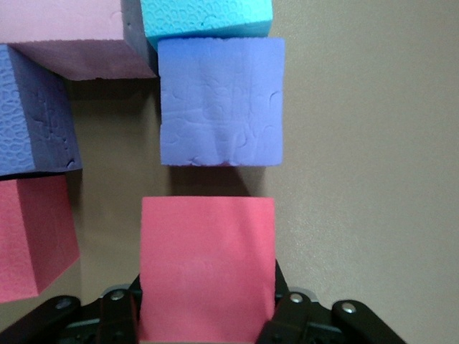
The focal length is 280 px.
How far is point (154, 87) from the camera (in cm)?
18.8
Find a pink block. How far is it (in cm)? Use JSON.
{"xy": [39, 245], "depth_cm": 14.5}
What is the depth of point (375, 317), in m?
0.101
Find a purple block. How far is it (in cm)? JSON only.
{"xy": [222, 84], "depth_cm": 13.0}
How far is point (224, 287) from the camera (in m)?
0.118
